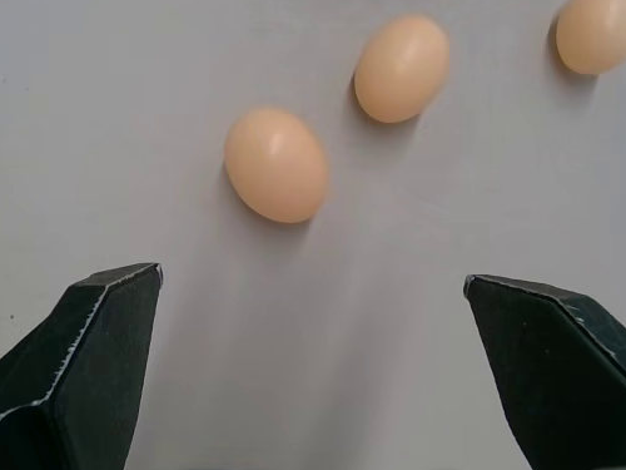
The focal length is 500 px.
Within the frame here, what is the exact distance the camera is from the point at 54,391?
0.181 ft

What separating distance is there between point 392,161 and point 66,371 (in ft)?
0.611

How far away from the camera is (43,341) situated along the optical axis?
0.062 meters

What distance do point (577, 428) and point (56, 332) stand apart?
0.239ft

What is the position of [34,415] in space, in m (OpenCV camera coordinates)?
(-0.032, 0.021, 0.054)

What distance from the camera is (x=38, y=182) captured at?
0.189m

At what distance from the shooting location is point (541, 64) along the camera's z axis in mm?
253

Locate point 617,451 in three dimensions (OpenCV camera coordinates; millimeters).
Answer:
(39, 28, 63)

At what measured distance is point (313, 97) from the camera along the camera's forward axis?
221 mm

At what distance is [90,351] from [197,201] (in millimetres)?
144

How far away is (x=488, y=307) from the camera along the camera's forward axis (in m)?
0.094

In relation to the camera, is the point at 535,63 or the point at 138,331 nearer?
the point at 138,331

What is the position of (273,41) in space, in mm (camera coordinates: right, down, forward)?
(-17, -85, 219)

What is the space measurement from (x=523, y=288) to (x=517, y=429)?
2.4cm

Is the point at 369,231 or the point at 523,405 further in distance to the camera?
the point at 369,231

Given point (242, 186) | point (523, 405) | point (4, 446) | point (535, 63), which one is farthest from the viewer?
point (535, 63)

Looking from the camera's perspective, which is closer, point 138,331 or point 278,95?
point 138,331

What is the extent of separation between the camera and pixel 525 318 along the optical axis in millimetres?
82

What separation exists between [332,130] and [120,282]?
0.514ft

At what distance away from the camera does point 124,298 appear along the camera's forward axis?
7.8 cm

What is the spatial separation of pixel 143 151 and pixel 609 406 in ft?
0.598

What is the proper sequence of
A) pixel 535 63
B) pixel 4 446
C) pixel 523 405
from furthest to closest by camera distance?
pixel 535 63, pixel 523 405, pixel 4 446

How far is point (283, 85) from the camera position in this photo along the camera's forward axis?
218 millimetres
